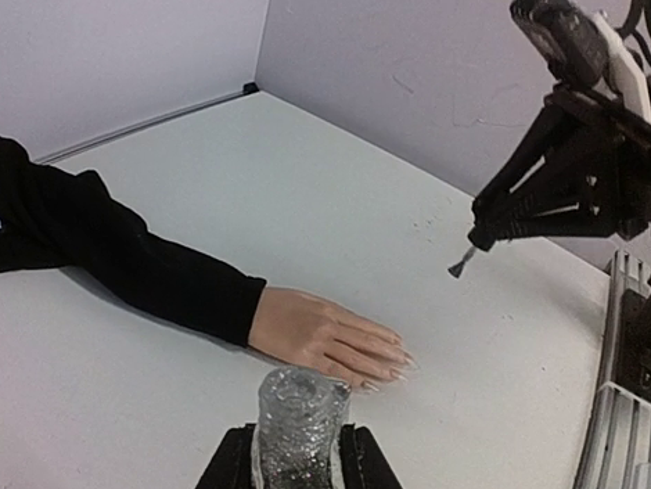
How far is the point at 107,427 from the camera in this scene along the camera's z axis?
320mm

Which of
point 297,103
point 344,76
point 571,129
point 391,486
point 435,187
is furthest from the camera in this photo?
point 297,103

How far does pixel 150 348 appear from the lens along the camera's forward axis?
0.39 metres

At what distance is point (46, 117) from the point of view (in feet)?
1.83

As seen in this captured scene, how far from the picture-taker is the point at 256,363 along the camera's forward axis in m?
0.41

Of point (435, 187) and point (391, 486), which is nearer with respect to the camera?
point (391, 486)

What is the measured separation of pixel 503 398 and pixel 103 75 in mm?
662

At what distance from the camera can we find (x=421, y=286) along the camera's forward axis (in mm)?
540

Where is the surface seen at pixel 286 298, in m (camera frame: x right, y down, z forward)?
(-0.036, 0.049, 0.427)

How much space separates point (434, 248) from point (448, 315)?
4.65 inches

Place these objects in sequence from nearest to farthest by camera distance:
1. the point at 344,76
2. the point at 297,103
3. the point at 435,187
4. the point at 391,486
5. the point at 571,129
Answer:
1. the point at 391,486
2. the point at 571,129
3. the point at 435,187
4. the point at 344,76
5. the point at 297,103

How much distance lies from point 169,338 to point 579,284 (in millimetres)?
550

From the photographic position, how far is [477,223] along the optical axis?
0.868 ft

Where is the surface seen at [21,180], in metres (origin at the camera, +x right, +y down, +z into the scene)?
(-0.306, -0.059, 0.404)

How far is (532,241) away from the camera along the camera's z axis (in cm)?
67.3

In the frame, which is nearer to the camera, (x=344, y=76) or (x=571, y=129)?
(x=571, y=129)

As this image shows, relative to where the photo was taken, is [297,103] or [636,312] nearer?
[636,312]

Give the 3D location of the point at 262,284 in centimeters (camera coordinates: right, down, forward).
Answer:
(-5.8, 3.8, 43.5)

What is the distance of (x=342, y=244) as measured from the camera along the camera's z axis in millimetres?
563

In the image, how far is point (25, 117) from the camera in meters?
0.53

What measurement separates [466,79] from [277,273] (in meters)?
0.45

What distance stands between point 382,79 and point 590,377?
1.867 feet

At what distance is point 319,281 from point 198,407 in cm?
20.0
